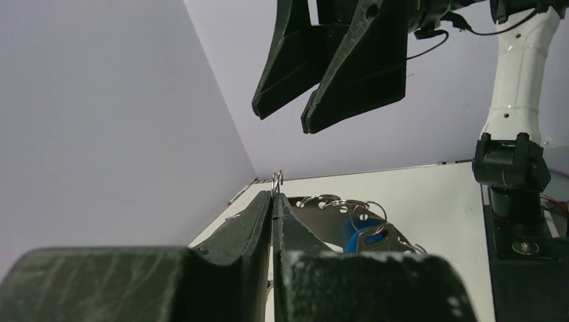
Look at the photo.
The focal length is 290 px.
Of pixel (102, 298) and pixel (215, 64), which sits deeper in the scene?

pixel (215, 64)

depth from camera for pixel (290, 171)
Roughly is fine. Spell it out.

forty-two inches

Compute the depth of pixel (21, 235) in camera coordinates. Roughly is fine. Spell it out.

twenty-two inches

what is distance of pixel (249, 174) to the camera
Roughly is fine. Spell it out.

forty-five inches

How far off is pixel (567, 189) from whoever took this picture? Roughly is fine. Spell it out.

twenty inches

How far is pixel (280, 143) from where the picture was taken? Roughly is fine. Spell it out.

forty inches

